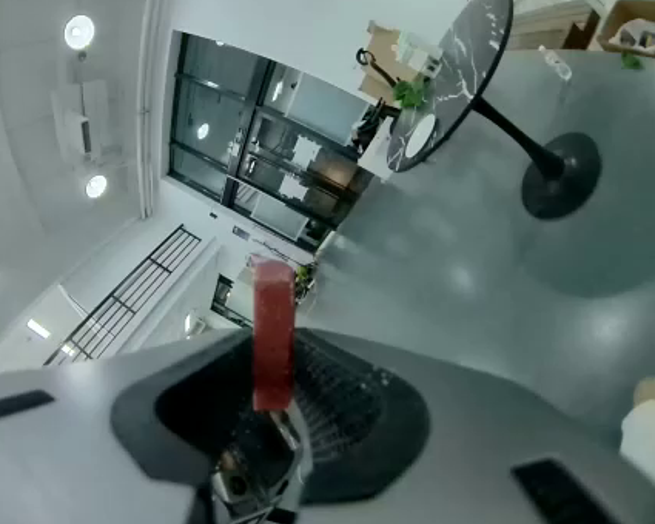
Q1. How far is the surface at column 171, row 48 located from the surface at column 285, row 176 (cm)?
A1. 348.5 cm.

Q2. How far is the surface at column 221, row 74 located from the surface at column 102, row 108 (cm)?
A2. 251.1 cm.

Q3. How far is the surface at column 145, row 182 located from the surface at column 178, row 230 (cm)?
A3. 155.0 cm.

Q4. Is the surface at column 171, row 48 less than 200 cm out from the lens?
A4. No.

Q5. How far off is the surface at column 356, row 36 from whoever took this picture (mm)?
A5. 2418 mm.

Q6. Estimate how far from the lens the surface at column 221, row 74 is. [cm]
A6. 315.9 cm.

